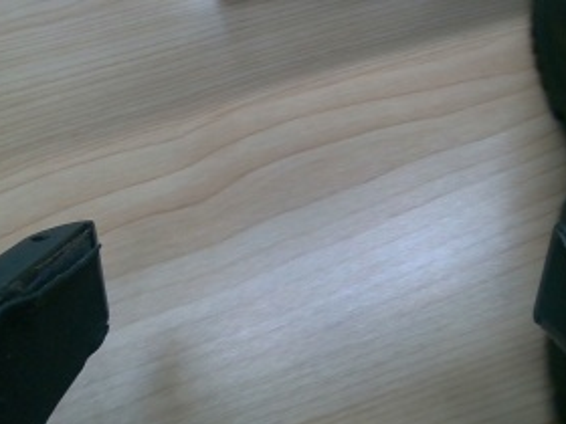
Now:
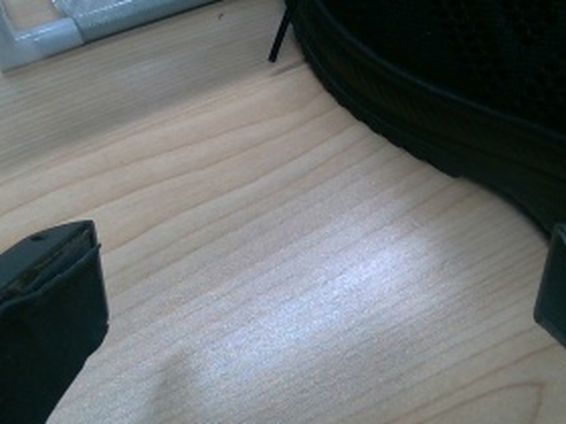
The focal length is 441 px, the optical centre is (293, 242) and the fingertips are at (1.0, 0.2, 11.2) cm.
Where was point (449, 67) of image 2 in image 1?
out of view
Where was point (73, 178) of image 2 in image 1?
[310, 110]
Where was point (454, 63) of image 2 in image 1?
out of view
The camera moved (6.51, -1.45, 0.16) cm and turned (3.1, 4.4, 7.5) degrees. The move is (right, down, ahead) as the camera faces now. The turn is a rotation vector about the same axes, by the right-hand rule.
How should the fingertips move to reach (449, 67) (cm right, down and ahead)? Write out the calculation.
Same point in image 1: out of view, so can't triangulate
Depth ≈ 13.1 cm
Right of the camera = (x - centre x) × depth / focal length = (449 - 293) × 13.1 / 441 = 4.6 cm
Down from the camera = (y - centre y) × depth / focal length = (67 - 242) × 13.1 / 441 = -5.2 cm
Offset = (right, down, depth) - fingertips = (4.6, -5.2, 13.1) - (1.0, 0.2, 11.2) = (3.6, -5.4, 1.9) cm
Would closing now pinch that exact spot? no
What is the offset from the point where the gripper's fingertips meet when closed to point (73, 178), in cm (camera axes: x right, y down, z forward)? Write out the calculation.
Same point in image 1: (310, 110)
Lens distortion: small
Without the rotation = (310, 110) rotated by (-3.1, -4.4, -7.5) degrees = (261, 137)
Disparity in x = 261 - 73 = 188 px
Pixels from centre = 261 - 293 = -32 px
Depth = (focal length × move right - pixels from centre × move ahead) / disparity = (441 × 6.51 - (-32) × 0.16) / 188 = (2870.91 - (-5.12)) / 188 = 2876.03 / 188 = 15.3 cm
Right of the camera = (x - centre x) × depth / focal length = (73 - 293) × 15.3 / 441 = -7.6 cm
Down from the camera = (y - centre y) × depth / focal length = (178 - 242) × 15.3 / 441 = -2.2 cm
Offset = (right, down, depth) - fingertips = (-7.6, -2.2, 15.3) - (1.0, 0.2, 11.2) = (-8.6, -2.4, 4.1) cm
Would closing now pinch that exact spot? no
